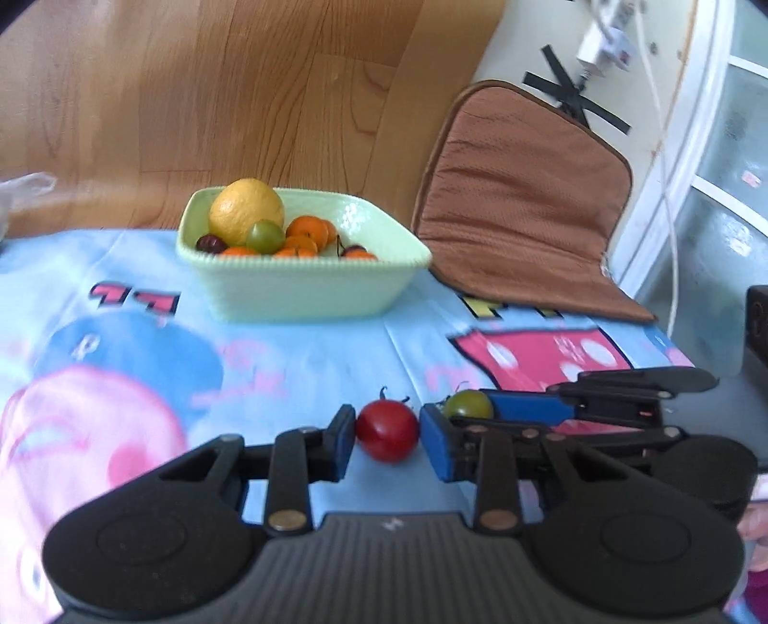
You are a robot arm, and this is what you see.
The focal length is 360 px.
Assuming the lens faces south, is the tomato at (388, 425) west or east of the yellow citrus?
west
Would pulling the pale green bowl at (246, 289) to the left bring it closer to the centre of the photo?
no
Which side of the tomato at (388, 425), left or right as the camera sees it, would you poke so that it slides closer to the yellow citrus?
right
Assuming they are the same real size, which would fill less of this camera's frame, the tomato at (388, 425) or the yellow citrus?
the yellow citrus
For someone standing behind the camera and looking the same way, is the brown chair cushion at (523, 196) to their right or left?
right
